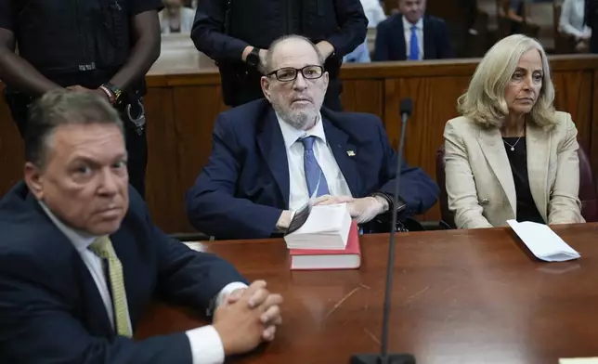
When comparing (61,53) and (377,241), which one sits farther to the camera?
(61,53)

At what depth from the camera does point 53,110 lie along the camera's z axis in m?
1.33

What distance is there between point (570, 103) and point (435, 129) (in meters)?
0.72

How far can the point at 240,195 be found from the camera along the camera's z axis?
2.51 m

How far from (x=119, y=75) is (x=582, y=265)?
1.63 metres

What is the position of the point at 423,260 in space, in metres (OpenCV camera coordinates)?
(0.30, 0.19, 1.86)

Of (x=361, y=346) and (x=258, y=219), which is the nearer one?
(x=361, y=346)

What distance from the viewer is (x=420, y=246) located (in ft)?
6.41

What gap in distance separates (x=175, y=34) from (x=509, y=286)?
5.18 metres

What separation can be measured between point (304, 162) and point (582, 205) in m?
1.02

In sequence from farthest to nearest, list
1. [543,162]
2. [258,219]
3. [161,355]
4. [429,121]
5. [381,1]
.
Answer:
[381,1], [429,121], [543,162], [258,219], [161,355]

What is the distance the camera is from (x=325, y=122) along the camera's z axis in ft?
8.57

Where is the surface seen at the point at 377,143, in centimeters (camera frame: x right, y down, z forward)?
(27, -13, 259)

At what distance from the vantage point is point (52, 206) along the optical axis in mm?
1360

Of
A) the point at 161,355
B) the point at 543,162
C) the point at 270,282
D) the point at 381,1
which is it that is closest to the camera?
the point at 161,355

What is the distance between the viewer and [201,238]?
4055 millimetres

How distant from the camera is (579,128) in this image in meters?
3.96

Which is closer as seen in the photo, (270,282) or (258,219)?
(270,282)

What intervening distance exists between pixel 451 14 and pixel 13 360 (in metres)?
7.50

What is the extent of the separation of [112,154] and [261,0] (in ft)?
5.80

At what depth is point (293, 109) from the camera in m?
2.52

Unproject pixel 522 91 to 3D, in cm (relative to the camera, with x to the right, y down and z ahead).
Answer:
(78, -32, 266)

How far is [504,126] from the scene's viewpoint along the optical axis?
2.73 metres
